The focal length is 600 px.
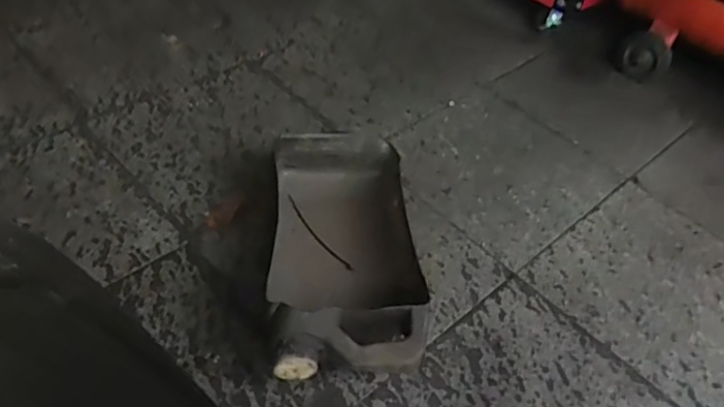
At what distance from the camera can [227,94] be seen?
1.037m

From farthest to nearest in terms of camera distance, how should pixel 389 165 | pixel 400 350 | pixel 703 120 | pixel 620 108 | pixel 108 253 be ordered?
1. pixel 620 108
2. pixel 703 120
3. pixel 389 165
4. pixel 108 253
5. pixel 400 350

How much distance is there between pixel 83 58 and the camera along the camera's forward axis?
43.33 inches

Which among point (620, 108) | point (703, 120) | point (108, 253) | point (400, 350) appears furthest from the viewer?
point (620, 108)

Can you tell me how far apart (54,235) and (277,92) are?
44.7 cm

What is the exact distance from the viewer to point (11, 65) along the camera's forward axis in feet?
3.406

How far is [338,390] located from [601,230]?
43.7cm

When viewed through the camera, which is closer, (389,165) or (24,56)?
(389,165)

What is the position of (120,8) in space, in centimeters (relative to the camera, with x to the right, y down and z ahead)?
(-53.0, -42.6, 130.4)

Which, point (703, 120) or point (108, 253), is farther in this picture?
point (703, 120)

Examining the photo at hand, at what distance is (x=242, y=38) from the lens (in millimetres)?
1282

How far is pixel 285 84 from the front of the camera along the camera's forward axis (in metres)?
1.079

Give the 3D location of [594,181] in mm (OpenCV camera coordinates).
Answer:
(346, -33, 886)

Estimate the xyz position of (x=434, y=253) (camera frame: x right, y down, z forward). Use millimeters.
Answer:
(96, 66, 787)

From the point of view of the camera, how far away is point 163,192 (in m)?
0.840

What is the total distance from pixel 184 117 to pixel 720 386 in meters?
0.844

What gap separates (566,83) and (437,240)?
1.502 feet

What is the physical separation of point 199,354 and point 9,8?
88.9cm

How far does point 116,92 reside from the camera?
39.97 inches

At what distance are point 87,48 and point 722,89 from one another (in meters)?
1.126

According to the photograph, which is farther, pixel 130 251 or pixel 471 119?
pixel 471 119

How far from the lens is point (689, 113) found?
1011 mm

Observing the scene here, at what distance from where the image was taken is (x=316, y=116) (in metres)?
0.998
